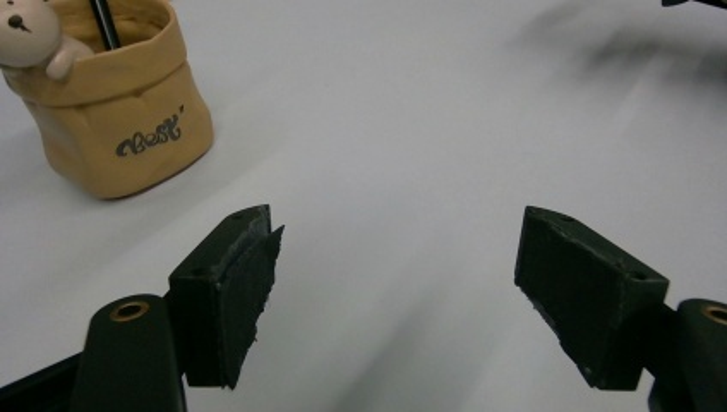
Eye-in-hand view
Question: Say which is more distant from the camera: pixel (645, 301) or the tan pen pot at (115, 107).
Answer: the tan pen pot at (115, 107)

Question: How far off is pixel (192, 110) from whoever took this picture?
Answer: 20.2 centimeters

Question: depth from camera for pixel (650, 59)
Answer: 33.2 centimeters

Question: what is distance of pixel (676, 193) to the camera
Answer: 22.8 centimeters

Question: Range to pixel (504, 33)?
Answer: 34.9 centimeters

